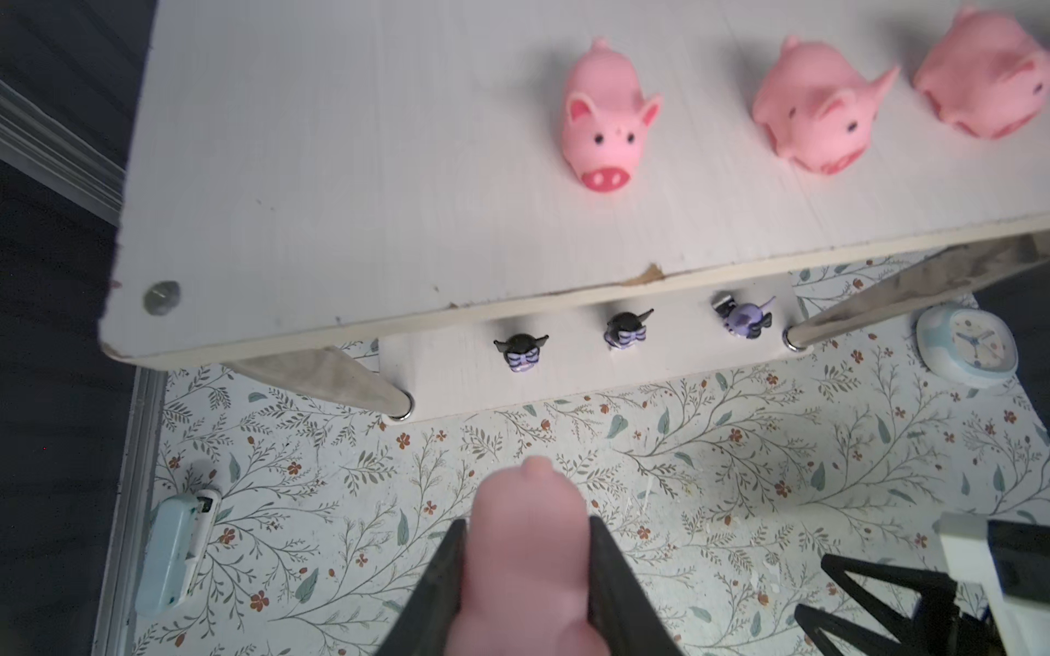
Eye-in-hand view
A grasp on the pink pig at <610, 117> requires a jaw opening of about 3.1 centimeters.
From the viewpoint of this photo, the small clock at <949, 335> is 47.2 centimeters away.
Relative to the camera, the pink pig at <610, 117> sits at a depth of 12.7 centimeters.
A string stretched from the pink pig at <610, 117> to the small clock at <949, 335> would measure 62.5 centimeters.
